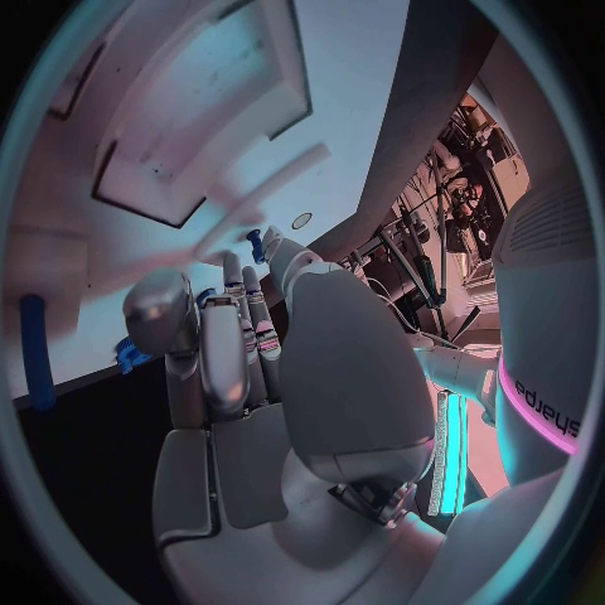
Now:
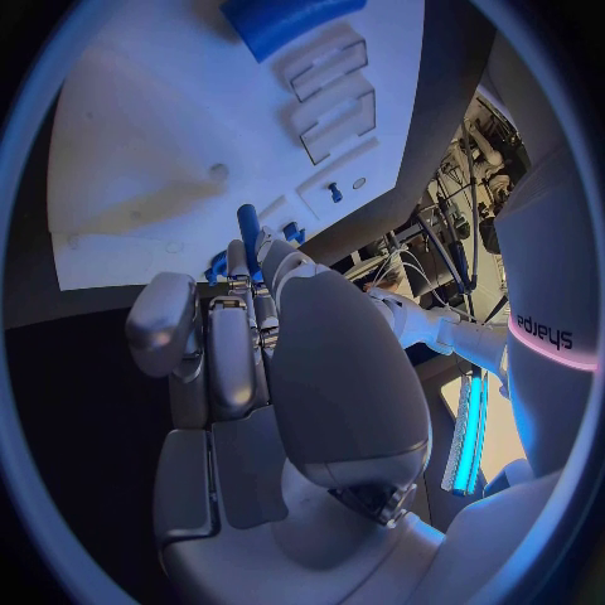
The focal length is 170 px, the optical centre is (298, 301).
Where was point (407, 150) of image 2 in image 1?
[375, 163]
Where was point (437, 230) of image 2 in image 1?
[399, 239]
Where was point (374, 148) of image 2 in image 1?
[323, 163]
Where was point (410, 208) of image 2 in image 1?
[372, 229]
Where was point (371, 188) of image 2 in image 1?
[320, 222]
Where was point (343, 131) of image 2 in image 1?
[230, 137]
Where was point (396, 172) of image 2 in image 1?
[358, 194]
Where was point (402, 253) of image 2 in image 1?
[365, 268]
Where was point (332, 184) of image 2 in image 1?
[254, 233]
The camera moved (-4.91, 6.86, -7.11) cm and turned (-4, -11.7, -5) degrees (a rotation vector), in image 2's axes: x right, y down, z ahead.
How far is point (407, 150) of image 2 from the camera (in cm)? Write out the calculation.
Match in image 1: (375, 163)
Lens distortion: too large to triangulate
Depth: about 18.9 cm
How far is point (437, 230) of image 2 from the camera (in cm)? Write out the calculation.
Match in image 1: (399, 239)
Lens distortion: too large to triangulate
Depth: about 109.5 cm
